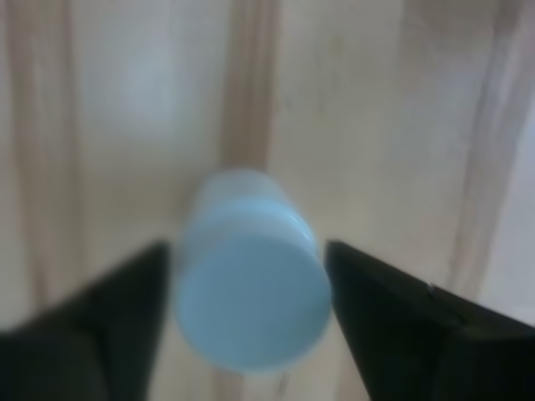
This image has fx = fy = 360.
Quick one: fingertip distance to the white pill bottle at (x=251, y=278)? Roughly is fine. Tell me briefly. 28 mm, roughly.
